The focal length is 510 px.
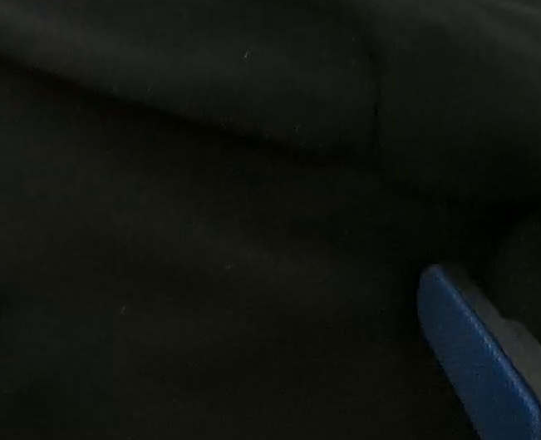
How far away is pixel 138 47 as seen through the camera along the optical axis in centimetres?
11.6

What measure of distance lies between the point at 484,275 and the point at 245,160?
0.06 m

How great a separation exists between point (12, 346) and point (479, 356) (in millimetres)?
92

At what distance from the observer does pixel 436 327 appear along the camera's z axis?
0.320 ft

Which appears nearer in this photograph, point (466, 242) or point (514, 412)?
point (514, 412)

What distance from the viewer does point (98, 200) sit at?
112 millimetres

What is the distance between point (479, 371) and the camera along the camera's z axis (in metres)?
0.08

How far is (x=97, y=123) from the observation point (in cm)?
11.9

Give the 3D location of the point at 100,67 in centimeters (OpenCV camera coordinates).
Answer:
(-4.1, -3.6, 11.4)

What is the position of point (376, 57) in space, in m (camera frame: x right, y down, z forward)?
(0.024, -0.035, 0.109)

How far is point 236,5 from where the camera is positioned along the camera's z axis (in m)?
0.12

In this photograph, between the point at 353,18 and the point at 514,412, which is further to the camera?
the point at 353,18

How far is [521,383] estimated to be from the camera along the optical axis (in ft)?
0.23

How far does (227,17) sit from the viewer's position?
0.383 ft

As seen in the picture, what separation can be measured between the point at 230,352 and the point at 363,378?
27mm

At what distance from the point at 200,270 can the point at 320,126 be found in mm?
40

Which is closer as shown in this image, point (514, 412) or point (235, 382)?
point (514, 412)

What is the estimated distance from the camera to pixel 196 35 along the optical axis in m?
0.12

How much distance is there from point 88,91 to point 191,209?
44mm

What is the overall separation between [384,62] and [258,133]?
0.105ft

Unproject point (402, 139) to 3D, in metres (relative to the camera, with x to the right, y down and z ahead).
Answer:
(0.028, -0.016, 0.106)
